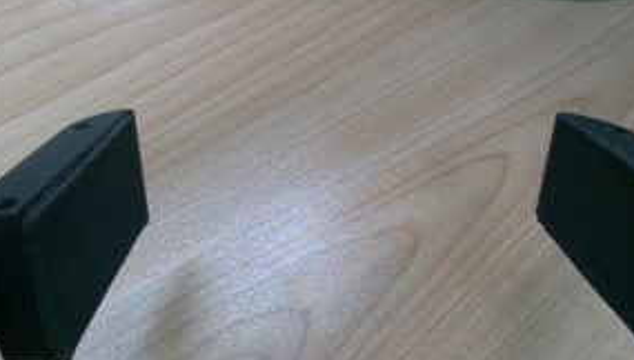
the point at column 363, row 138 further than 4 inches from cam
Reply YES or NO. YES
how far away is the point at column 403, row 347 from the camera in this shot about 4.6 inches
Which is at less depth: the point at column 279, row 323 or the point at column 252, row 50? the point at column 279, row 323
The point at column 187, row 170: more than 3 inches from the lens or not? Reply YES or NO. YES
